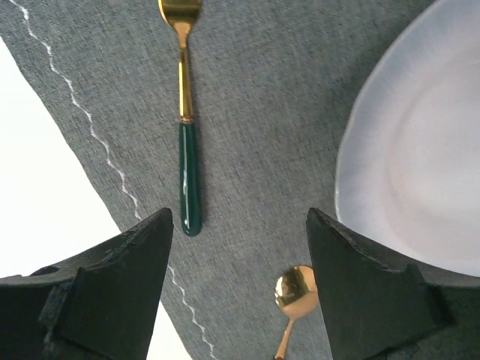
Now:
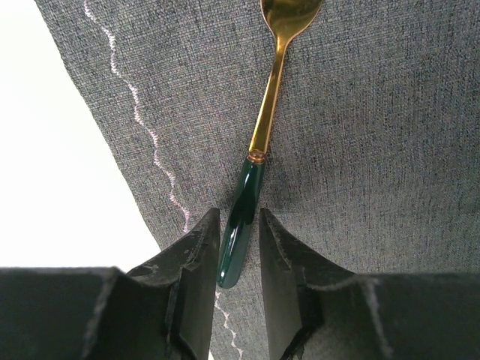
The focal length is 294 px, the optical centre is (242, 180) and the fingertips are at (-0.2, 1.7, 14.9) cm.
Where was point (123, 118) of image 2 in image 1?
[64, 103]
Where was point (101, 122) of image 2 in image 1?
[50, 108]
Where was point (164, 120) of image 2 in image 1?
[94, 102]
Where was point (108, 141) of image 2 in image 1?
[57, 122]
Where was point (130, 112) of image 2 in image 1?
[69, 98]
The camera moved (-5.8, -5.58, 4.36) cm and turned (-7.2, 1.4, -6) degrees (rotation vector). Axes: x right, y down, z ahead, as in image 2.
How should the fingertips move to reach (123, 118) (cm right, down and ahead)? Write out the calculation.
Same point in image 1: (64, 103)
Lens distortion: small
With the camera's turn undone = (64, 103) rotated by (7.2, -1.4, 6) degrees = (57, 40)
Shift in y = 40 − 118 = -78 px
Pixels from centre = 40 − 180 = -140 px
Depth = (focal length × move down − pixels from centre × move ahead) / shift = (294 × (-5.58) − (-140) × 4.36) / (-78) = (-1640.52 − (-610.4)) / (-78) = -1030.12 / (-78) = 13.2 cm
Right of the camera = (x − centre x) × depth / focal length = (123 − 242) × 13.2 / 294 = -5.3 cm
Down from the camera = (y − centre y) × depth / focal length = (118 − 180) × 13.2 / 294 = -2.8 cm
From the fingertips = (right, down, depth) − fingertips = (-5.3, -2.8, 13.2) − (-0.2, 1.7, 14.9) = (-5.1, -4.5, -1.7) cm
Between the fingers? no
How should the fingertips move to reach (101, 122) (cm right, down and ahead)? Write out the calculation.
Same point in image 1: (50, 108)
Lens distortion: small
With the camera's turn undone = (50, 108) rotated by (7.2, -1.4, 6) degrees = (42, 44)
Shift in y = 44 − 122 = -78 px
Pixels from centre = 44 − 180 = -136 px
Depth = (focal length × move down − pixels from centre × move ahead) / shift = (294 × (-5.58) − (-136) × 4.36) / (-78) = (-1640.52 − (-592.96)) / (-78) = -1047.56 / (-78) = 13.4 cm
Right of the camera = (x − centre x) × depth / focal length = (101 − 242) × 13.4 / 294 = -6.4 cm
Down from the camera = (y − centre y) × depth / focal length = (122 − 180) × 13.4 / 294 = -2.6 cm
From the fingertips = (right, down, depth) − fingertips = (-6.4, -2.6, 13.4) − (-0.2, 1.7, 14.9) = (-6.2, -4.3, -1.5) cm
Between the fingers? no
